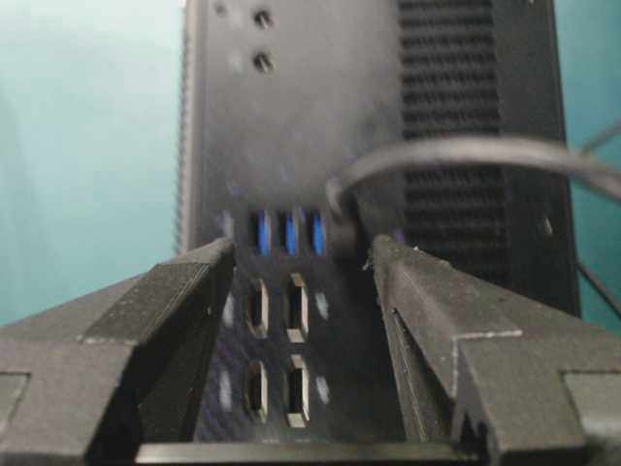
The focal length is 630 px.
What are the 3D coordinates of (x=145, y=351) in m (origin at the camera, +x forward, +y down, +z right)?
(0.085, 0.015, -0.022)

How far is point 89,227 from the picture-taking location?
0.36 meters

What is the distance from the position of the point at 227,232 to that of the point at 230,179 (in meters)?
0.01

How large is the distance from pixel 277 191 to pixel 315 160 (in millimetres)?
14

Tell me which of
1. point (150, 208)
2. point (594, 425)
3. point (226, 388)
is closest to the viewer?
point (594, 425)

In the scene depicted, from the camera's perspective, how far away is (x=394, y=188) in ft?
0.57

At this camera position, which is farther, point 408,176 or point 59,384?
point 408,176

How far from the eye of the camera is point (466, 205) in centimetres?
17.3

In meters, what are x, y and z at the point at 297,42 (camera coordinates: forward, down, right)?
(0.180, -0.057, -0.003)

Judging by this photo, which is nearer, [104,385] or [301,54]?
[104,385]

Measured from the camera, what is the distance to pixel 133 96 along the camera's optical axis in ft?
1.23

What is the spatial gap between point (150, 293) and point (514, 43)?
0.427 feet

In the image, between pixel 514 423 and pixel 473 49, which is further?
pixel 473 49

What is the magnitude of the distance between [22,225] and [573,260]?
0.31 metres

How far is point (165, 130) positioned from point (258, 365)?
0.24 metres

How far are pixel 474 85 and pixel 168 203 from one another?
22.8 cm

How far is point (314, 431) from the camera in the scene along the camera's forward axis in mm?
162

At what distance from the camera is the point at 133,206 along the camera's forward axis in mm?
365

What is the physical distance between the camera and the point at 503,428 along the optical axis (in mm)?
70

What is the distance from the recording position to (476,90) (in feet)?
0.58

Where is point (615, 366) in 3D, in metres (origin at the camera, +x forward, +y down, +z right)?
(0.079, 0.015, 0.039)

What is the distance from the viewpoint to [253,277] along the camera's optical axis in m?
0.17

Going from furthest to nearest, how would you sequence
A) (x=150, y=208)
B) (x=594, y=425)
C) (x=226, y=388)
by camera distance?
(x=150, y=208)
(x=226, y=388)
(x=594, y=425)
